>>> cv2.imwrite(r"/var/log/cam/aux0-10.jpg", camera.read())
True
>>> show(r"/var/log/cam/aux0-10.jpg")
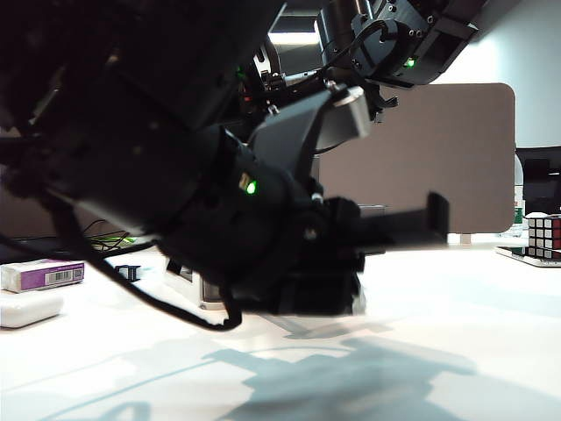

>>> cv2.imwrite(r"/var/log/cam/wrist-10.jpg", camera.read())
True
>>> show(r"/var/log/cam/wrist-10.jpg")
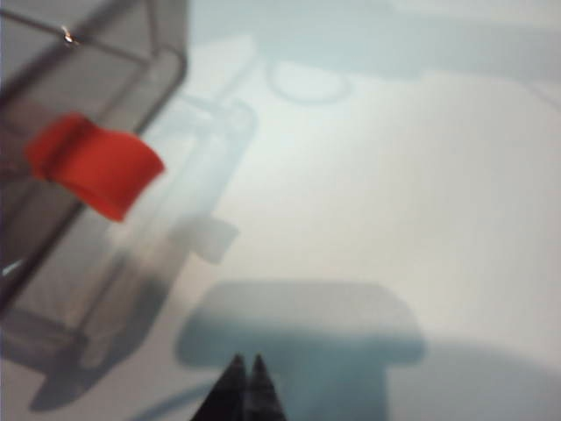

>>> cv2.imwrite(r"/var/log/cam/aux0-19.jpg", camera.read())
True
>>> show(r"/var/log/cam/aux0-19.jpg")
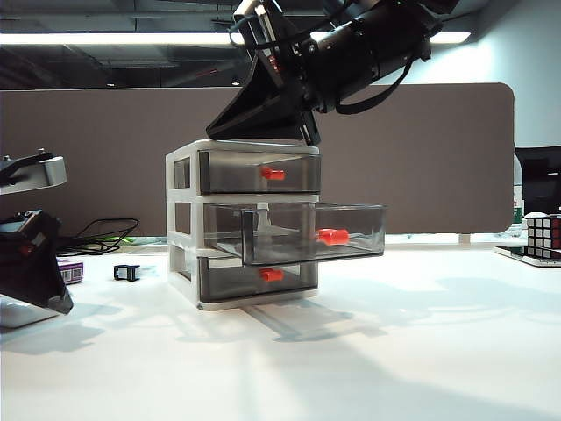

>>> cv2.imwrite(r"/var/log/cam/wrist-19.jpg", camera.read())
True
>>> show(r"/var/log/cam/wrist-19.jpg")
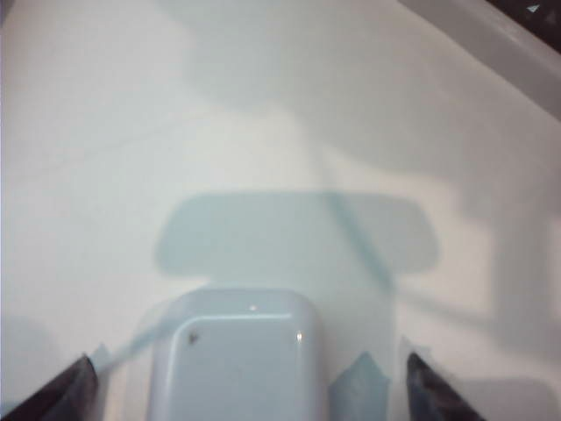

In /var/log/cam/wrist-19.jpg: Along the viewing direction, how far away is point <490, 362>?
0.117 m
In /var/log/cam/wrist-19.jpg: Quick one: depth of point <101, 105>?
0.130 m
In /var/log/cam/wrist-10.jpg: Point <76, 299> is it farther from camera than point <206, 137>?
no
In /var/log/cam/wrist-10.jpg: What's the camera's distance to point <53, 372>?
0.126 m
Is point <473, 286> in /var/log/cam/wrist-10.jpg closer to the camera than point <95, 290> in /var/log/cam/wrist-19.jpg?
no
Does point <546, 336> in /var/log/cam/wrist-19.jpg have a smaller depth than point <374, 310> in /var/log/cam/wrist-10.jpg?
yes
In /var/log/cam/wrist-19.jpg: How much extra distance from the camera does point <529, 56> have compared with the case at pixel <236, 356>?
0.053 m
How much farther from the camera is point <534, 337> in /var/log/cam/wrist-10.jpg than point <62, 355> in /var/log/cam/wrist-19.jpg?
0.045 m
